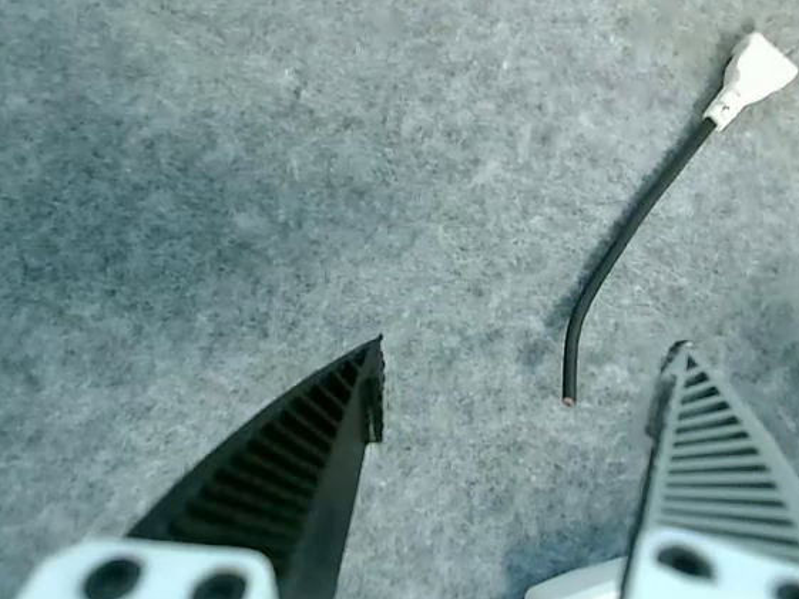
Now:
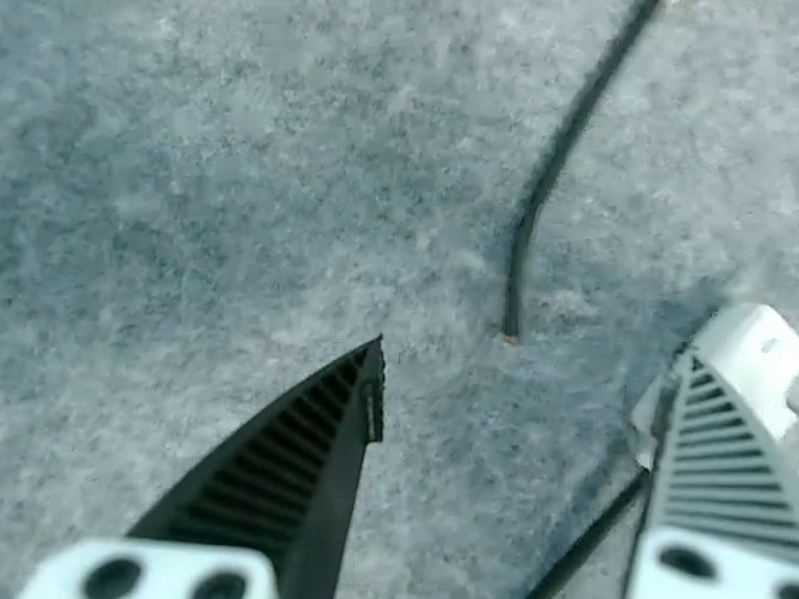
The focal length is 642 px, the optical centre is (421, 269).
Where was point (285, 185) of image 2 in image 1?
[374, 230]
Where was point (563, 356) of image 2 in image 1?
[605, 426]
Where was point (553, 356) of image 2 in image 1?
[595, 425]
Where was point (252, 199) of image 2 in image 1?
[344, 237]
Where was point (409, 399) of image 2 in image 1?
[462, 444]
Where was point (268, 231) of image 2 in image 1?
[354, 268]
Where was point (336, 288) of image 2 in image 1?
[410, 329]
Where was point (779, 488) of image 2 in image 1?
on the gripper
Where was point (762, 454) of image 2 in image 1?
on the gripper
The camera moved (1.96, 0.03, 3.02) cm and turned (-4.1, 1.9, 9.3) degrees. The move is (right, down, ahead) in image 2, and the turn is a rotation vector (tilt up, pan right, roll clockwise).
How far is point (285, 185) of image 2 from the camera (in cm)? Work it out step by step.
Match in image 1: (374, 230)
Lens distortion: small
With the camera's turn undone = (374, 230) rotated by (4.1, -1.9, -9.3) degrees = (343, 194)
Parallax in x = 343 − 285 = 58 px
Pixels from centre = 343 − 421 = -78 px
Depth = (focal length × move right − pixels from centre × move ahead) / parallax = (642 × 1.96 − (-78) × 3.02) / 58 = (1258.32 − (-235.56)) / 58 = 1493.88 / 58 = 25.8 cm
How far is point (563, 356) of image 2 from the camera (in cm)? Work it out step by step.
Match in image 1: (605, 426)
Lens distortion: small
With the camera's turn undone = (605, 426) rotated by (4.1, -1.9, -9.3) degrees = (599, 348)
Parallax in x = 599 − 563 = 36 px
Pixels from centre = 599 − 421 = 178 px
Depth = (focal length × move right − pixels from centre × move ahead) / parallax = (642 × 1.96 − 178 × 3.02) / 36 = (1258.32 − 537.56) / 36 = 720.76 / 36 = 20.0 cm
